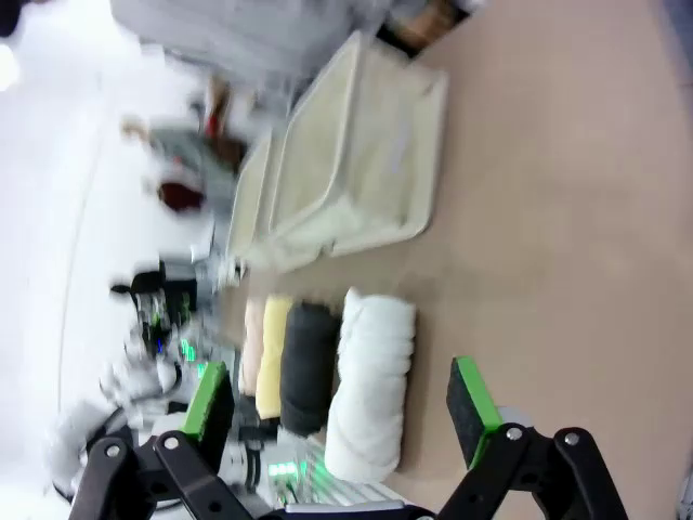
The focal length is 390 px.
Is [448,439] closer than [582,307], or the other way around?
[582,307]

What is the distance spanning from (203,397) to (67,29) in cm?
539.8

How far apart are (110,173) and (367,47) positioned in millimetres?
4995

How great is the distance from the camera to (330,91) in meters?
0.545

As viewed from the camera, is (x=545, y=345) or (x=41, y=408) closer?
(x=545, y=345)

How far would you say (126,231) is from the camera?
14.194ft

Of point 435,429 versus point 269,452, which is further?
point 269,452

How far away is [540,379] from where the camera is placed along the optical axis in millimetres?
286

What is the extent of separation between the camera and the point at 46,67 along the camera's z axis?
3.468m

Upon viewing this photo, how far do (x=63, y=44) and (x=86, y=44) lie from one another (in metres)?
0.341

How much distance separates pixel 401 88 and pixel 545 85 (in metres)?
0.198

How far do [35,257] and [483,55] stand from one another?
515.6 centimetres

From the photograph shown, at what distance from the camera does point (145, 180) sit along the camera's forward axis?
4.517m

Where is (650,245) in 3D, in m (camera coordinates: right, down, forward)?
(0.215, -0.016, 0.219)

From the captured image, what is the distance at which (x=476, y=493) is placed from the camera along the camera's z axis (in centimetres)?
7.3

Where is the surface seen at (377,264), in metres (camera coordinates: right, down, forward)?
(0.042, -0.004, 0.552)

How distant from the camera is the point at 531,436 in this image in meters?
0.090

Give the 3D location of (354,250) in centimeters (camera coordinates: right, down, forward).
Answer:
(1.2, -2.7, 61.9)

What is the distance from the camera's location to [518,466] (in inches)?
3.24

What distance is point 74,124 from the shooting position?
403.5cm

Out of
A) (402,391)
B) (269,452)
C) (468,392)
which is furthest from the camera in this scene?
(269,452)

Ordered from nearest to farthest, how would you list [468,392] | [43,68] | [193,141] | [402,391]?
[468,392] < [402,391] < [193,141] < [43,68]

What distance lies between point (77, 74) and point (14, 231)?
223.2 centimetres
